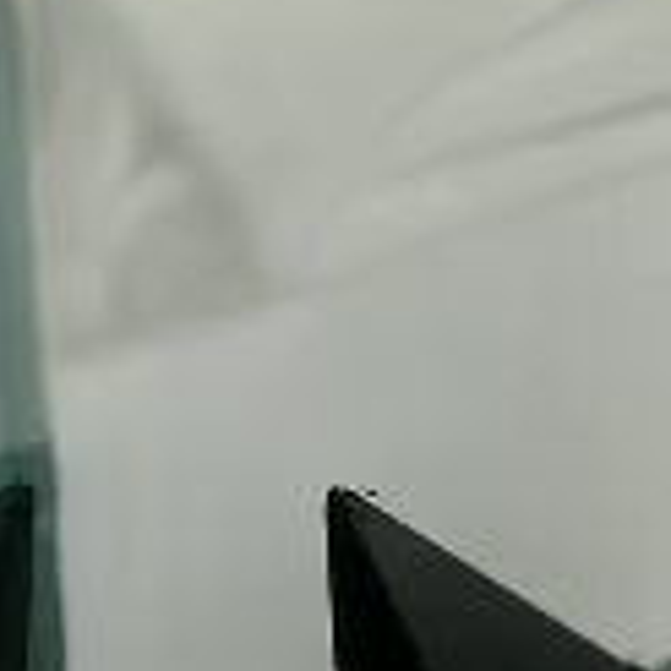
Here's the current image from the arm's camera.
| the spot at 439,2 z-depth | 23cm |
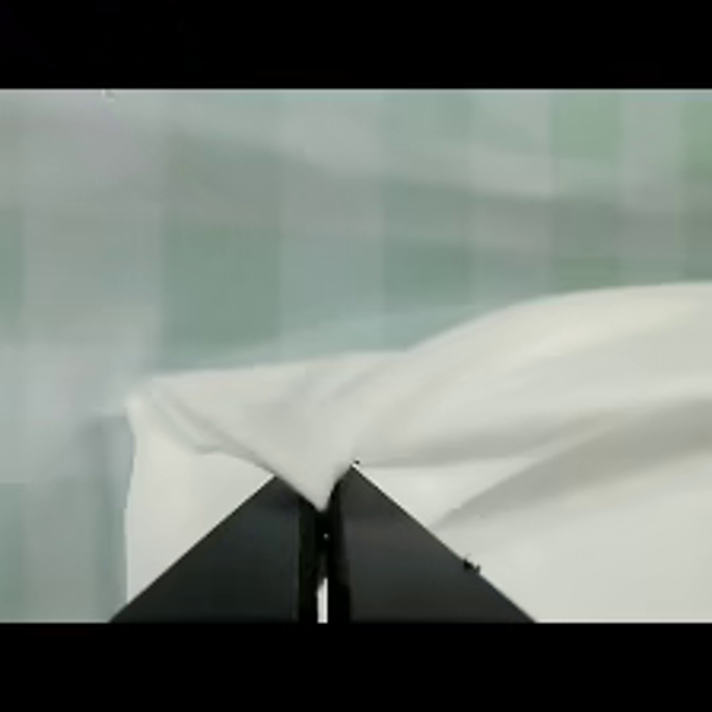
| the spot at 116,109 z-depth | 23cm |
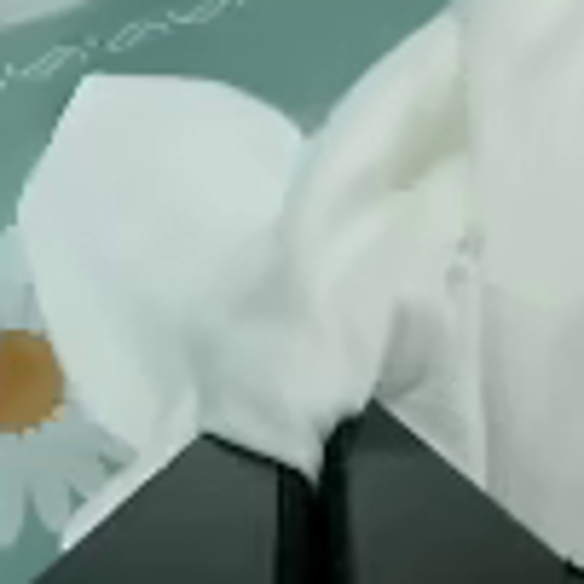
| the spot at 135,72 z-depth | 55cm |
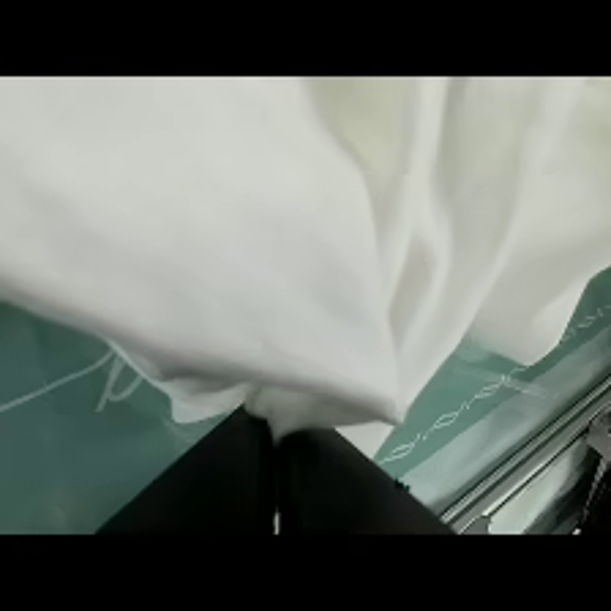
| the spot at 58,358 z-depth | 16cm |
